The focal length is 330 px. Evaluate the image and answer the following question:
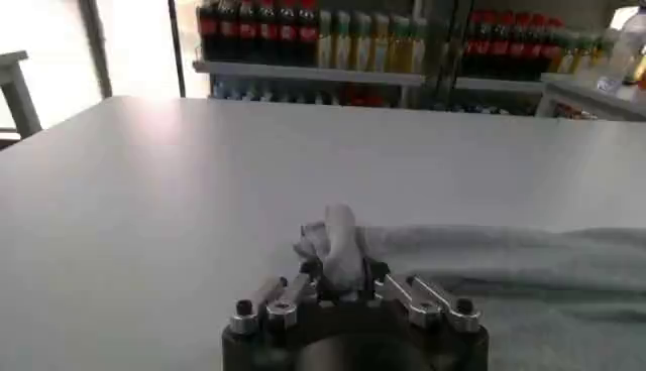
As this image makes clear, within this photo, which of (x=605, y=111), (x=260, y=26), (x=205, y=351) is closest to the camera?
(x=205, y=351)

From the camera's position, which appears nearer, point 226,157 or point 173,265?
point 173,265

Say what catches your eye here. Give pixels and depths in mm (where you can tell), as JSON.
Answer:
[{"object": "grey cloth", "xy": [338, 234]}, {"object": "shirt", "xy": [525, 257], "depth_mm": 237}]

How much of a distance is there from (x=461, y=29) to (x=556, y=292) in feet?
3.749

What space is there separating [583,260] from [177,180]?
13.65 inches

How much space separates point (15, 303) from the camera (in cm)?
19.0

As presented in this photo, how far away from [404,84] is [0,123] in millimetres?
2329

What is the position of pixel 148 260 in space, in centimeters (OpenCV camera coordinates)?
(-12.0, 4.9, 22.8)

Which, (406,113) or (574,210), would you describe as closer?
(574,210)

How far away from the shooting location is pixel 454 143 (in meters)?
0.473

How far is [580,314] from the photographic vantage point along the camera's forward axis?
0.666 feet

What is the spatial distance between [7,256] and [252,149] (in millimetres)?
240

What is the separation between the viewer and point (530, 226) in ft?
0.994

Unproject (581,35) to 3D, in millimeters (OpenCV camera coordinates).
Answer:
(1020, -609, 1307)

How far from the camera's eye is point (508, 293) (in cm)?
21.7

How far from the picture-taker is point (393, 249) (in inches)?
9.49

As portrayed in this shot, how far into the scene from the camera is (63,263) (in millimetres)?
219

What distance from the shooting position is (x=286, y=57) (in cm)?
126.3
